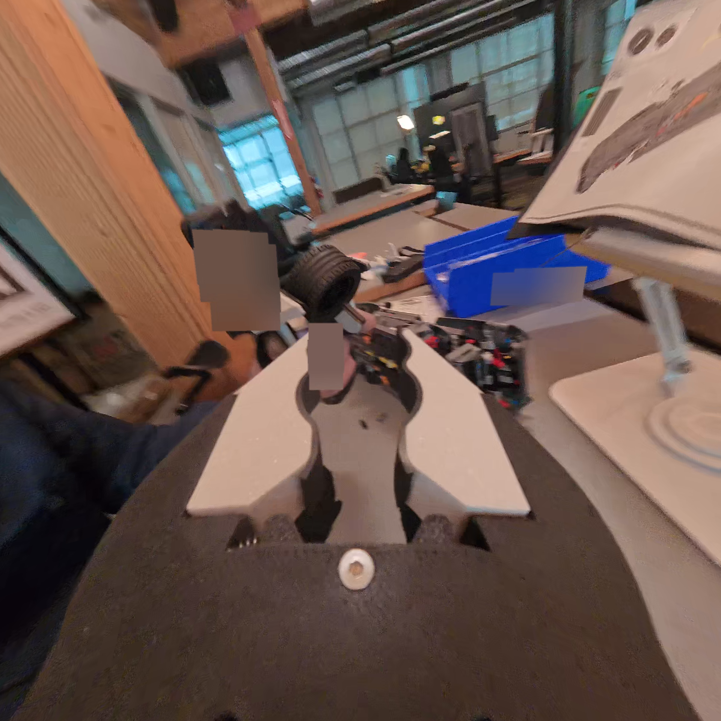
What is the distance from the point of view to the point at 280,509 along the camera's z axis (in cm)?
6.7

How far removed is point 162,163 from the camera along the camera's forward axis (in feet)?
12.02

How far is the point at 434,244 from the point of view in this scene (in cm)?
68.1

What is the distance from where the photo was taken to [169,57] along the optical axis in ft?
12.60

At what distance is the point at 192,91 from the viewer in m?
4.58

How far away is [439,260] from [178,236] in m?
0.58

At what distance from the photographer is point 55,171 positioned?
0.52 metres

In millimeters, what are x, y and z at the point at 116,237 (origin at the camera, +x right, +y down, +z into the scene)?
(-465, -235, 578)

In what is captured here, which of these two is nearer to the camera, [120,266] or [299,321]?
[299,321]

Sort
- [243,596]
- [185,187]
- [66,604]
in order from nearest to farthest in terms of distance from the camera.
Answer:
[243,596] < [66,604] < [185,187]

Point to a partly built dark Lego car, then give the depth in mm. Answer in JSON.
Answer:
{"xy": [476, 351], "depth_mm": 276}

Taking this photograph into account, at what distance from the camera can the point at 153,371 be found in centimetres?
262.2

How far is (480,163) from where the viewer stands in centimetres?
148.3

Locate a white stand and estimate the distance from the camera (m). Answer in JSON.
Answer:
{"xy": [643, 429], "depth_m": 0.284}

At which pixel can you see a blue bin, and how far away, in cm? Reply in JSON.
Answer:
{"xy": [468, 269], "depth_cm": 50.5}

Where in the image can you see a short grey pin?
[351,320]

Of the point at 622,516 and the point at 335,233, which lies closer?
the point at 622,516

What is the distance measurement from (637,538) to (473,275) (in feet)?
1.31

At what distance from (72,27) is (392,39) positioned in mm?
6546

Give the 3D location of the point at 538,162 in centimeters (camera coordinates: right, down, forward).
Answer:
(141.9, -157.8, 240.9)

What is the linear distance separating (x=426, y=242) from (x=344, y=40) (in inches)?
227.92
